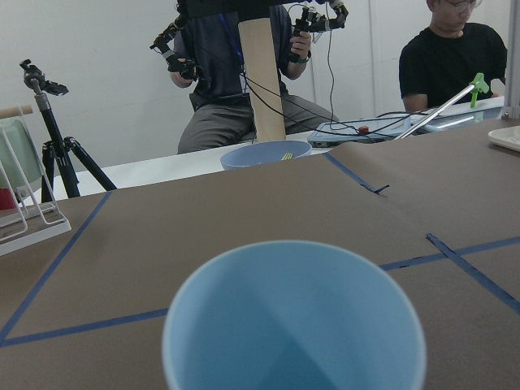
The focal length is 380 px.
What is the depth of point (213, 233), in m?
0.458
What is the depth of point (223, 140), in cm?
148.7
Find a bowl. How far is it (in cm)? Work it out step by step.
Location: (258, 153)
Opposite edges: (220, 160), (309, 144)
Span in the image = √((309 - 220)² + (160 - 144)²) = 90 px
Real span ≈ 19.9 cm
Depth = focal length × real span / span in the image = 380 × 19.9 / 90 = 84.0 cm
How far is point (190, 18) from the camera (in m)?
1.169
